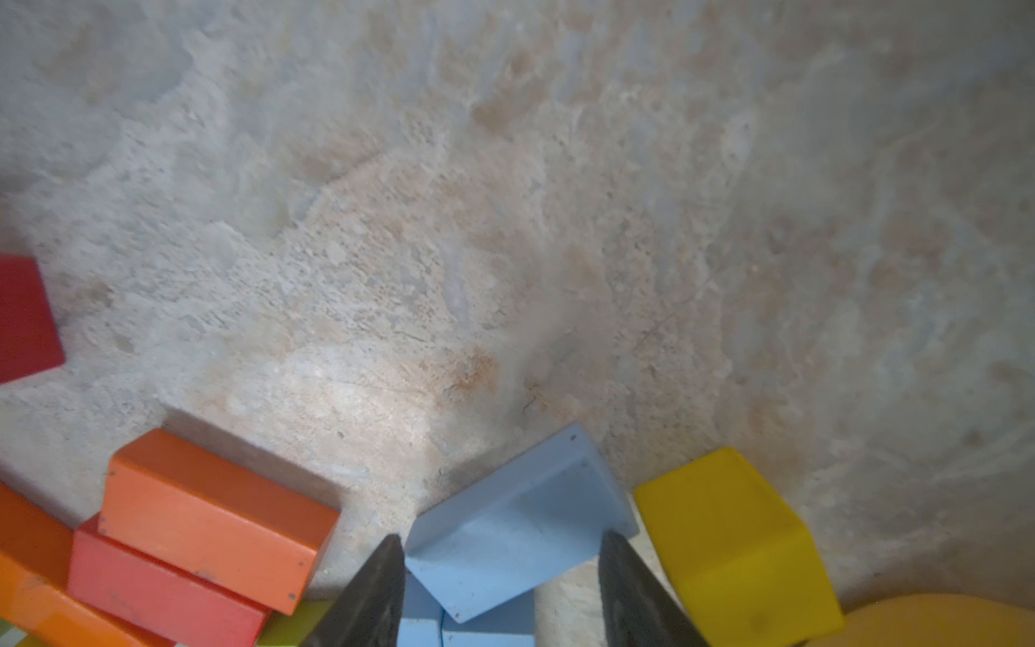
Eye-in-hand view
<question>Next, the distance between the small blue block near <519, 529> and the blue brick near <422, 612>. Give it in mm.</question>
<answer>Roughly 47 mm.</answer>
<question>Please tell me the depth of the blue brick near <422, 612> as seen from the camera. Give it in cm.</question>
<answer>The camera is 11.4 cm from the blue brick near <422, 612>.</answer>
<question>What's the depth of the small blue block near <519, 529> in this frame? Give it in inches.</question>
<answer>Around 3.8 in.</answer>
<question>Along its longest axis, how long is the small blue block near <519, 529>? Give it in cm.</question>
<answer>It's 6.2 cm long.</answer>
